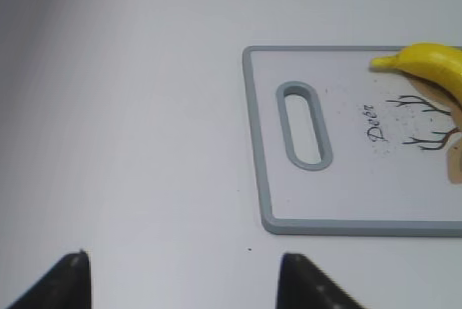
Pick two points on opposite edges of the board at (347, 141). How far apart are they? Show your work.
Actual size ≈ 18.1 cm
Opposite edges: (252, 141), (457, 141)
Size in pixels = 457 - 252 = 205 px
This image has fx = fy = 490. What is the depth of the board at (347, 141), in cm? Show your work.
Distance = focal length * actual size / size in pixels = 490 * 18.1 / 205 = 43.3 cm
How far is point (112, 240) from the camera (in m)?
0.38
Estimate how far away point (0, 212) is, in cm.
39.6
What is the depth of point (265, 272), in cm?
36.4
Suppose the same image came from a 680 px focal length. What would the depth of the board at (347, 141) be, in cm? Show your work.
Distance = focal length * actual size / size in pixels = 680 * 18.1 / 205 = 60.0 cm
